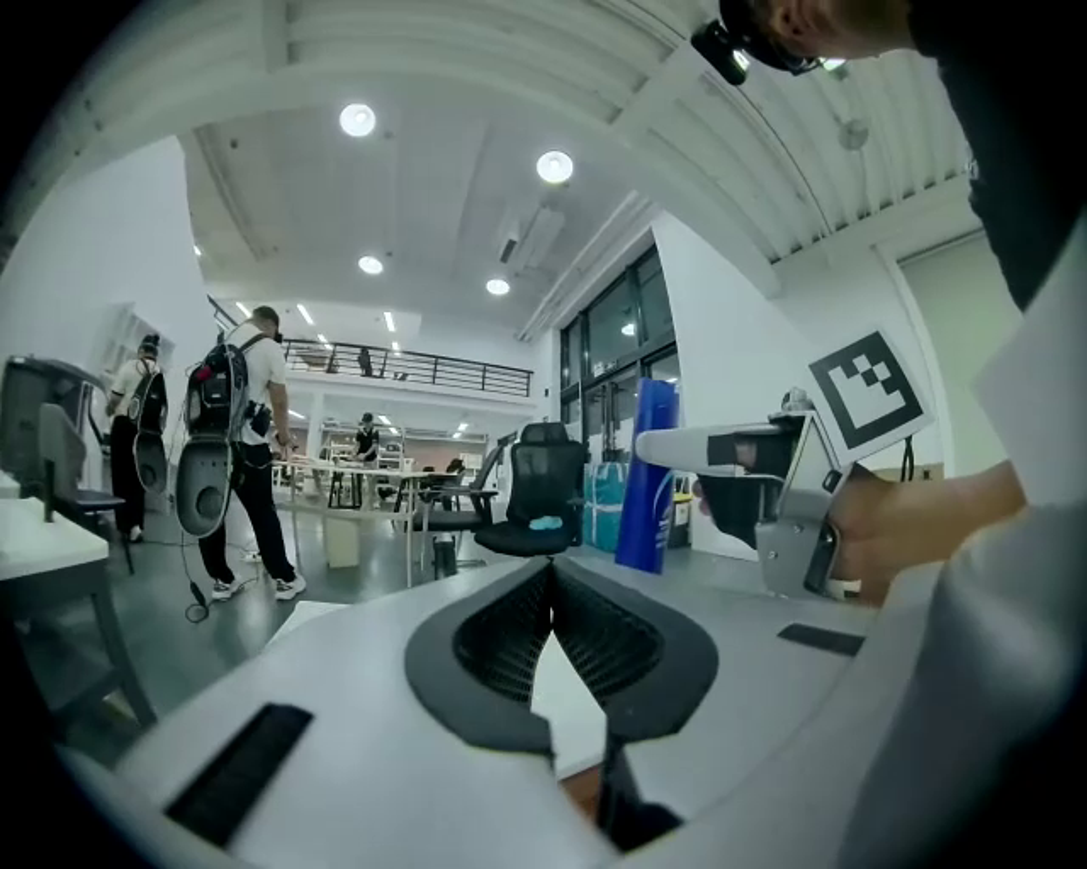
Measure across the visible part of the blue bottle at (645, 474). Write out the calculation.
True size ≈ 3.2 cm
Endpoints: (629, 472), (670, 478)
Size in the image = sqrt((670 - 629)^2 + (478 - 472)^2) = 41 px
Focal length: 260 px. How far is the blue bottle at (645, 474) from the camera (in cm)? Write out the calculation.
Distance from the camera = focal length * true size / size in the image = 260 * 3.2 / 41 = 20.3 cm
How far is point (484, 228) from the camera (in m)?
4.091
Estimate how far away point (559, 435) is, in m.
1.768
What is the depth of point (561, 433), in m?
1.767
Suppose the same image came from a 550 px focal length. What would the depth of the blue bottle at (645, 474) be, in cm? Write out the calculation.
Distance from the camera = focal length * true size / size in the image = 550 * 3.2 / 41 = 42.9 cm
